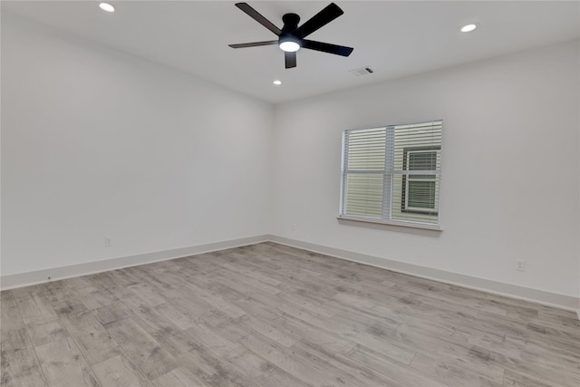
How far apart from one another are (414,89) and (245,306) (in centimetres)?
366

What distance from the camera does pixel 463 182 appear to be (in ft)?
11.2

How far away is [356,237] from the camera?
14.4 ft

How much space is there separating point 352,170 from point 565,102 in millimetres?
2621

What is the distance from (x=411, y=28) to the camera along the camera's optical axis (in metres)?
2.71

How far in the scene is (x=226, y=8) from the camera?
251cm

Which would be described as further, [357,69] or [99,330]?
[357,69]

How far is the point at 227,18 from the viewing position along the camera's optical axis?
8.74 ft

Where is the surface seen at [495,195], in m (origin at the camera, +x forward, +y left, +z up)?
(3.21, -2.49, -0.02)

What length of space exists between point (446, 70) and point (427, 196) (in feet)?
5.63

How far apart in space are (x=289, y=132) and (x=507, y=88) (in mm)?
3436

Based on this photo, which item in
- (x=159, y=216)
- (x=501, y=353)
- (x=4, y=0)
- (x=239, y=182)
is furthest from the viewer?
(x=239, y=182)

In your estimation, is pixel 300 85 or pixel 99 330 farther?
pixel 300 85

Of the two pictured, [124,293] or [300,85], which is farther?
[300,85]

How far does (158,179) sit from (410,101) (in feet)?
12.8

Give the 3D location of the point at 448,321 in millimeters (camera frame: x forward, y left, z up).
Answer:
(2490, -1489, -1203)

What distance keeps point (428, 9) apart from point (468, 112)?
156cm

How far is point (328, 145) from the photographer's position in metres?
4.80

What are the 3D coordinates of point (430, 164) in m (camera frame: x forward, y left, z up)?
(3.74, -1.99, 0.41)

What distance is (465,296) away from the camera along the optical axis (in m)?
3.06

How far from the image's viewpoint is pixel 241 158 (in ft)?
16.8

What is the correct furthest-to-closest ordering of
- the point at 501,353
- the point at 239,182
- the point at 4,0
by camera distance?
the point at 239,182, the point at 4,0, the point at 501,353

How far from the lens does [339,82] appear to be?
166 inches
